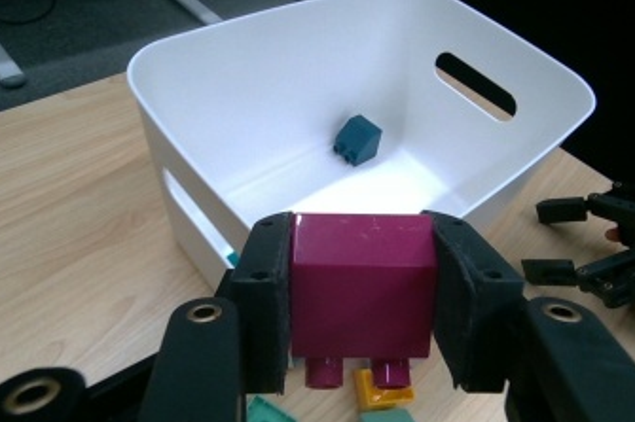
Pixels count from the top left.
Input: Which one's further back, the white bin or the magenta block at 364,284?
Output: the white bin
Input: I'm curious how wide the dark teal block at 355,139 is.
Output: 4.2 cm
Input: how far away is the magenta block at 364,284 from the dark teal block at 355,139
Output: 31.1 cm
